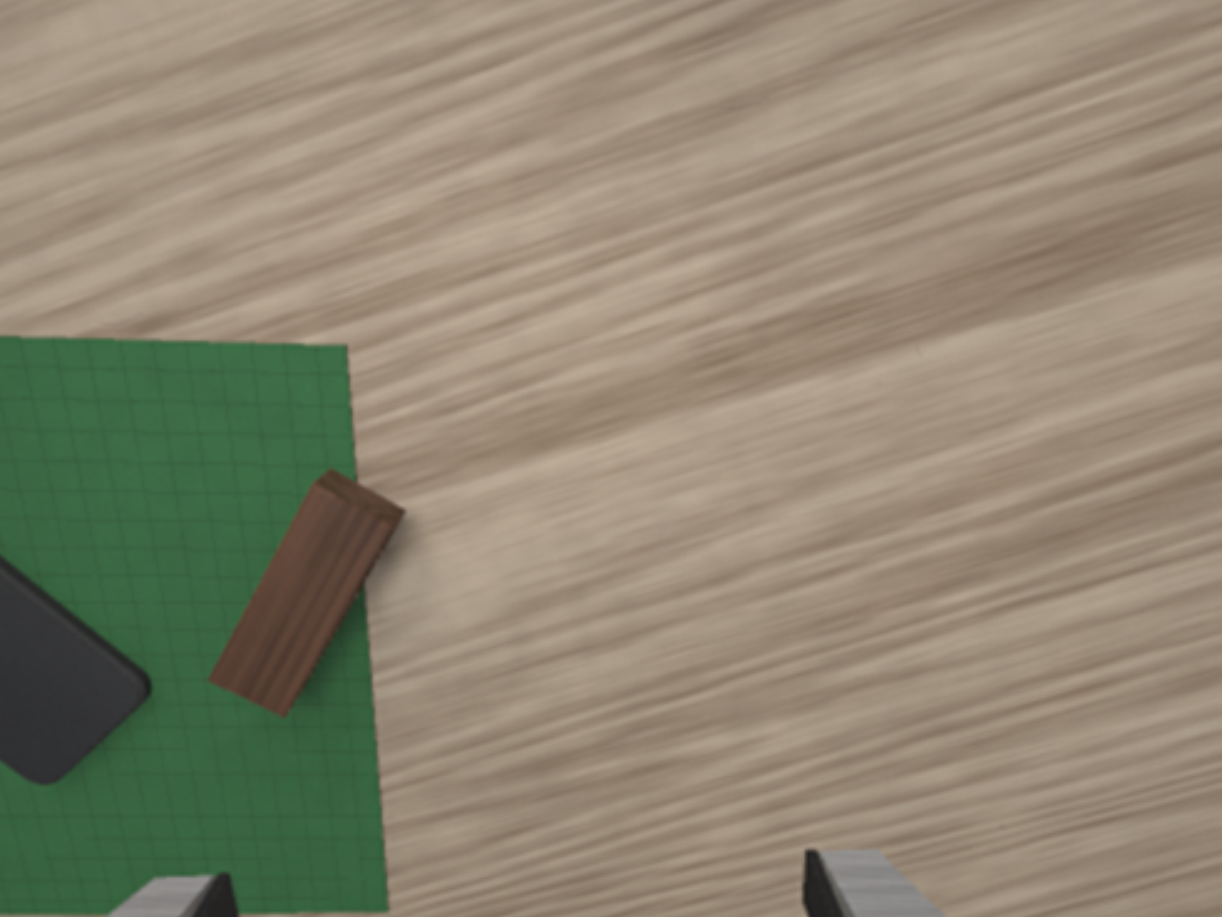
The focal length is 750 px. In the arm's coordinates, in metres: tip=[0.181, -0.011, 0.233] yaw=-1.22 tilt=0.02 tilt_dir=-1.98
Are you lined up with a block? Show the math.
Block: at (306, 592)
Spot straight below the gripper: (555, 466)
Error right in the image: about -0.092 m
Error up in the image: about -0.038 m
Image right, in the arm's axes = (cos(yaw), sin(yaw)) = (cos(-1.22), sin(-1.22)) = (0.344, -0.939)
Image up, in the arm's axes = (-sin(yaw), cos(yaw)) = (0.939, 0.344)
Move = error right * image right + error up * image up = -0.092 * (0.344, -0.939) + (-0.038) * (0.939, 0.344) = (-0.067, 0.073) m
Target = tip + move = (0.181, -0.011) + (-0.067, 0.073) = (0.114, 0.062) m
Distance to move = sqrt((-0.067)^2 + 0.073^2) = 0.099 m
Lined up (within 0.02 m)? 0.099 >= 0.02, so no
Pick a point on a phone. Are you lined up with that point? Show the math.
Phone: at (6, 652)
Spot straight below the gripper: (555, 466)
Error right in the image: about -0.217 m
Error up in the image: about -0.064 m
Image right, in the arm's axes = (cos(yaw), sin(yaw)) = (cos(-1.22), sin(-1.22)) = (0.344, -0.939)
Image up, in the arm's axes = (-sin(yaw), cos(yaw)) = (0.939, 0.344)
Move = error right * image right + error up * image up = -0.217 * (0.344, -0.939) + (-0.064) * (0.939, 0.344) = (-0.135, 0.182) m
Target = tip + move = (0.181, -0.011) + (-0.135, 0.182) = (0.046, 0.171) m
Distance to move = sqrt((-0.135)^2 + 0.182^2) = 0.227 m
Lined up (within 0.02 m)? 0.227 >= 0.02, so no
